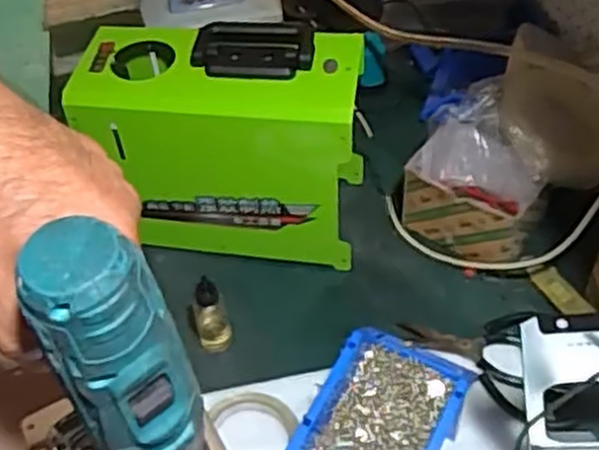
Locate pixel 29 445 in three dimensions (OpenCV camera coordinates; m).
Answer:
(-0.172, 0.140, 0.484)

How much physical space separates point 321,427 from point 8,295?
453mm

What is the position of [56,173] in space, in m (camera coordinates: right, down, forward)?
(-0.103, -0.021, 0.310)

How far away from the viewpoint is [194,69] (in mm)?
763

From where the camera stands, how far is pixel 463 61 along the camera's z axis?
40.38 inches

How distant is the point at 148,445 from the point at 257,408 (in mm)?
467

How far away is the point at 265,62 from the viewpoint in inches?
29.26

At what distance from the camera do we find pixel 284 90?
2.427 ft

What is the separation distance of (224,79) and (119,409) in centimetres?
50.9

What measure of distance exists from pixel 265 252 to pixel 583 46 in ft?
1.672

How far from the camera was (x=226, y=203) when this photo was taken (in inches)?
32.84

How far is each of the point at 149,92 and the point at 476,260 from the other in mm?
414

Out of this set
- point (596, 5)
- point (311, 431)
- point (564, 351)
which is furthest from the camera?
point (596, 5)

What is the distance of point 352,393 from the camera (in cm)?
74.3

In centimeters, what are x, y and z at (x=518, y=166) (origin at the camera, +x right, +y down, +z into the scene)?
(23.9, -6.6, 84.7)

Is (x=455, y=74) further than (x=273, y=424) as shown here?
Yes

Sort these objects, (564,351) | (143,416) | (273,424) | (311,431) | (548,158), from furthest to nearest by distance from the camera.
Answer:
1. (548,158)
2. (273,424)
3. (311,431)
4. (564,351)
5. (143,416)

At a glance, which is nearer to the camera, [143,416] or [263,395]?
[143,416]

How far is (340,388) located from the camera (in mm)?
743

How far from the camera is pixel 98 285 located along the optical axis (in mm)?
261

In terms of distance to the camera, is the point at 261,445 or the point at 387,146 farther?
the point at 387,146

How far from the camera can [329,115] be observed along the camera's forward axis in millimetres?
714

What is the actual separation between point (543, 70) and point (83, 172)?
0.707 m
